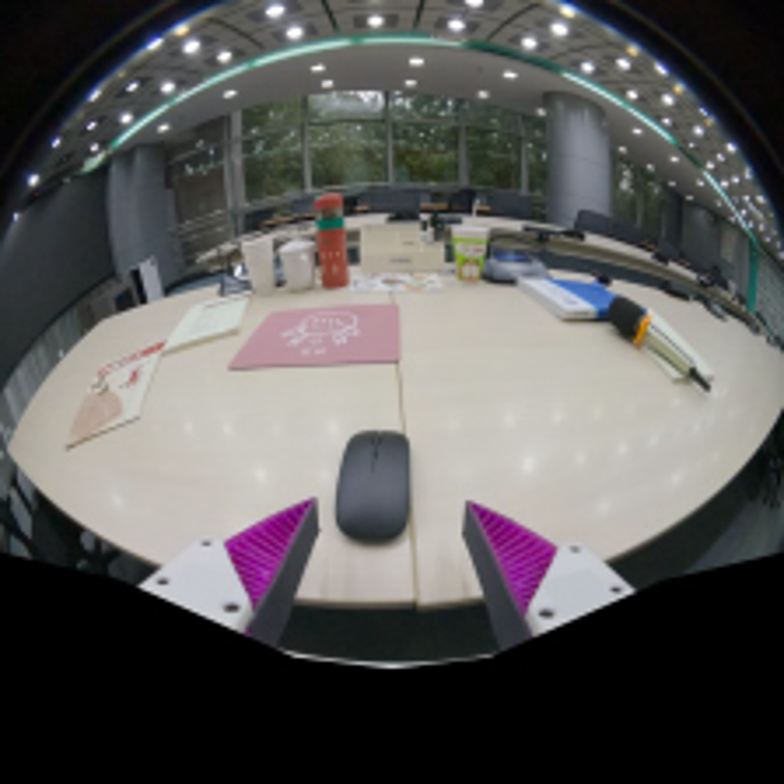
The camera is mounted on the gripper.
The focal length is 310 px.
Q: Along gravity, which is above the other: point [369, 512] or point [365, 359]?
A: Point [369, 512]
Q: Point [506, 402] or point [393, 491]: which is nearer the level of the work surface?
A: Point [506, 402]
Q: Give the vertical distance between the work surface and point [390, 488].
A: Around 2.7 centimetres
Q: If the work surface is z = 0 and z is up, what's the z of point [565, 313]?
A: Around 1.5 centimetres
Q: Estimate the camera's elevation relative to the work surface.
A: Around 22.0 centimetres
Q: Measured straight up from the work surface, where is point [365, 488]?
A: Around 2.8 centimetres
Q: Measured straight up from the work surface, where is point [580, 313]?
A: Around 1.7 centimetres
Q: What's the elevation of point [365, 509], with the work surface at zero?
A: Around 2.6 centimetres
